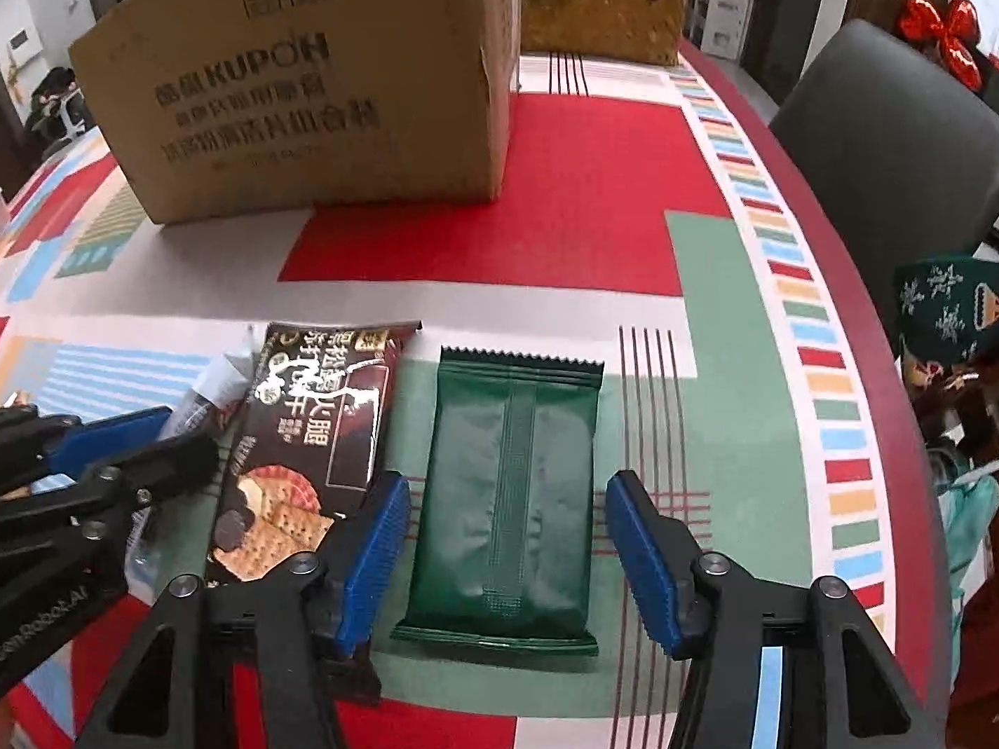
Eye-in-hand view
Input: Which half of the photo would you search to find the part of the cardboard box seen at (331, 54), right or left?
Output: left
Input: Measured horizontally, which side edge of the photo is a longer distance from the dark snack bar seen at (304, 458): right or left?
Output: right
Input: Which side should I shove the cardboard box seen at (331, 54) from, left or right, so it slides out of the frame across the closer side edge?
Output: right
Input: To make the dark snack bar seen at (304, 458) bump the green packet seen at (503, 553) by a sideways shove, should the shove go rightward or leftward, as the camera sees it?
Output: rightward
